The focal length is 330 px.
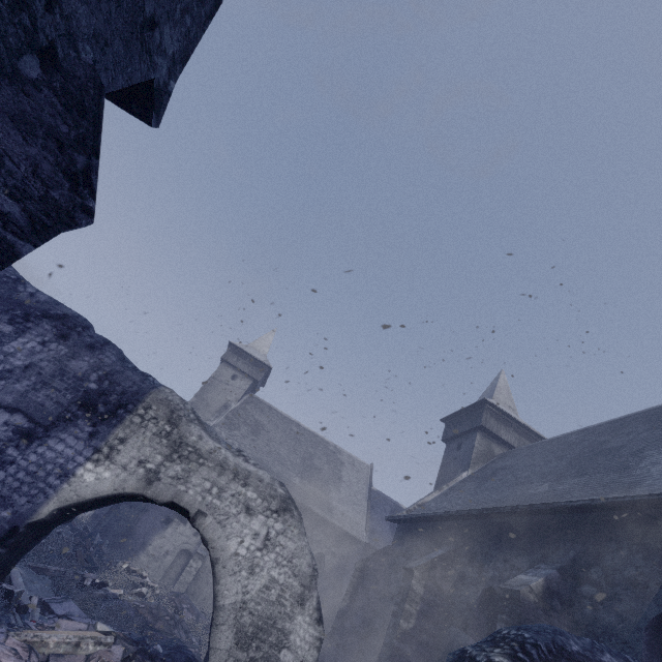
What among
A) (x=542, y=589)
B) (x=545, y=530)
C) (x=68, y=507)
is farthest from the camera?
(x=545, y=530)

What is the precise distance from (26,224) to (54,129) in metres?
1.14

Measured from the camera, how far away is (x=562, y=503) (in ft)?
25.9

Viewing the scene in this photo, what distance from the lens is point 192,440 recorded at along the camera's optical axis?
208 inches

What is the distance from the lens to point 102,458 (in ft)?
15.9

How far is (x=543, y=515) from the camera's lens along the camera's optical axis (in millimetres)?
8766

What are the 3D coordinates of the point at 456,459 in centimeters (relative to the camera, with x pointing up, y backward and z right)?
(-740, -1903, 723)

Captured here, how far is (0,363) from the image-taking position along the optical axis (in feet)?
17.1

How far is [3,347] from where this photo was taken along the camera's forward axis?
5.34m

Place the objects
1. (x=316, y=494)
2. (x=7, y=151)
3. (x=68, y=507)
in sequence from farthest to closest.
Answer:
(x=316, y=494), (x=68, y=507), (x=7, y=151)

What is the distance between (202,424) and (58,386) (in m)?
2.26

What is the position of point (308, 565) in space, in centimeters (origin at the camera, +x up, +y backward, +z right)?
(-331, -468, -31)

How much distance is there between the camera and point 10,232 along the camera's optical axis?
353 cm

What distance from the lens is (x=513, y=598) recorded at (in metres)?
6.95

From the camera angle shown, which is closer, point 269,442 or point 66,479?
point 66,479

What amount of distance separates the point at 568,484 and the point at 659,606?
376cm

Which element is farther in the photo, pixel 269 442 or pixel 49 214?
pixel 269 442

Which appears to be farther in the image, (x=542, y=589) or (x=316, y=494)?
(x=316, y=494)

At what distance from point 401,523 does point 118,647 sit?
38.3 feet

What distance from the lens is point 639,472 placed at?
786 centimetres

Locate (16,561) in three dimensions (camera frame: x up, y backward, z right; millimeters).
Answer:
(-3126, -4496, -4278)

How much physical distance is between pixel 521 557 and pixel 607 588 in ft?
7.61

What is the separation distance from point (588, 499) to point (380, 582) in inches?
394
